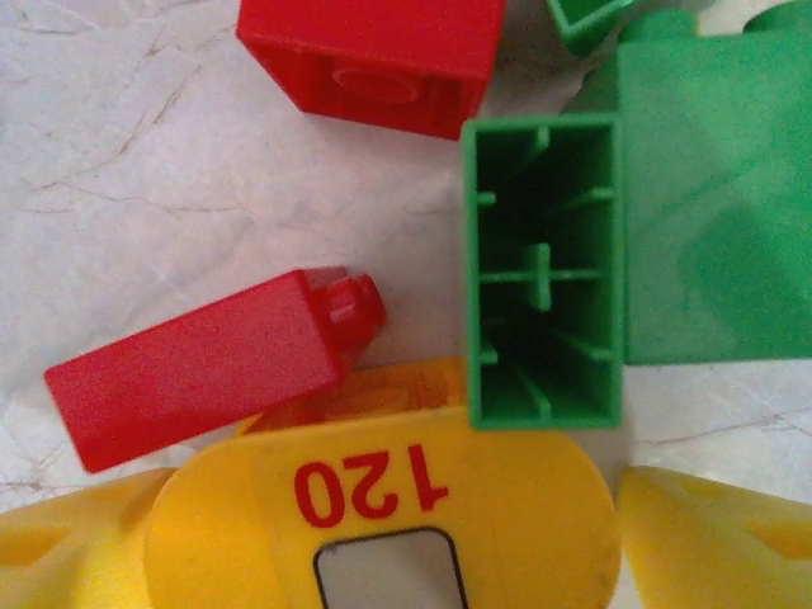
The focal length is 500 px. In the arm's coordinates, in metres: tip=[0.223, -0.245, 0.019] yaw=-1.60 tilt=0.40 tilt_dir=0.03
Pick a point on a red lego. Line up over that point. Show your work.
Red lego: pixel (269, 345)
Spot straight below the gripper: (402, 494)
Gap right in the picture ≈ -0.016 m
Gap up in the picture ≈ 0.033 m
Picture right, in the arm's axes = (cos(yaw), sin(yaw)) = (cos(-1.60), sin(-1.60)) = (-0.029, -1.000)
Picture up, in the arm's axes = (-sin(yaw), cos(yaw)) = (1.000, -0.029)
Move = gap right × picture right + gap up × picture up = -0.016 × (-0.029, -1.000) + 0.033 × (1.000, -0.029) = (0.033, 0.015) m
Target = tip + move = (0.223, -0.245) + (0.033, 0.015) = (0.256, -0.230) m
Distance to move = √(0.033² + 0.015²) = 0.036 m
Lined up to begin with (within 0.02 m)? 0.036 ≥ 0.02, so no
